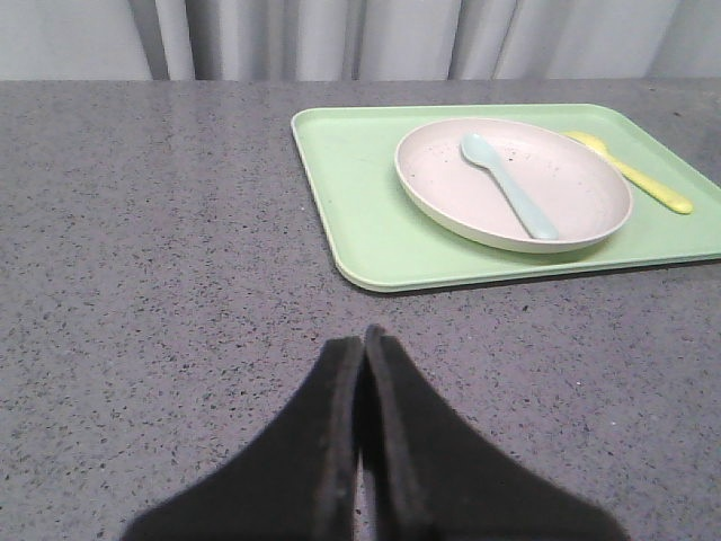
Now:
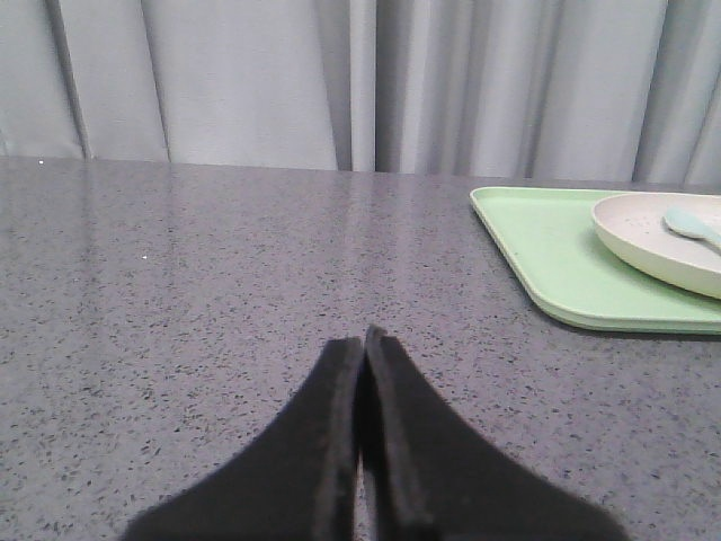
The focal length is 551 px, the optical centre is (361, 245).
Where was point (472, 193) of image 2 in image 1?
[293, 119]
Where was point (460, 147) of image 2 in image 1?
[283, 46]
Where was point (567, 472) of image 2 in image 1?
hidden
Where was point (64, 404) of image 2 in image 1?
out of view
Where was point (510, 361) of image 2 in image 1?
[313, 338]
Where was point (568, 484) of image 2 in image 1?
hidden
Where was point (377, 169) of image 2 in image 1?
[198, 74]
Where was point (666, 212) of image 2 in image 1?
[464, 137]
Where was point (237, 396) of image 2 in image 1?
[62, 425]
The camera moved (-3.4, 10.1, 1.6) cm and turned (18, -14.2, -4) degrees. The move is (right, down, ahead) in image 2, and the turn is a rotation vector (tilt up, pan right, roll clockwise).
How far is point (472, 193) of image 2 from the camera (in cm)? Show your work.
Same point in image 1: (293, 119)
Lens distortion: small
Corrected for the turn = (293, 119) rotated by (-18, 14.2, 4) degrees = (434, 295)
Disparity in y = 295 − 193 = 102 px
Pixels from centre = 295 − 245 = 50 px
Depth = (focal length × move down − pixels from centre × move ahead) ÷ disparity = (551 × 10.1 − 50 × 1.6) ÷ 102 = (5565.1 − 80) ÷ 102 = 5485.1 ÷ 102 = 53.8 cm
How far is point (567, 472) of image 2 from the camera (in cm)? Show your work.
Same point in image 1: hidden, so can't triangulate
Estimated depth ≈ 21.7 cm
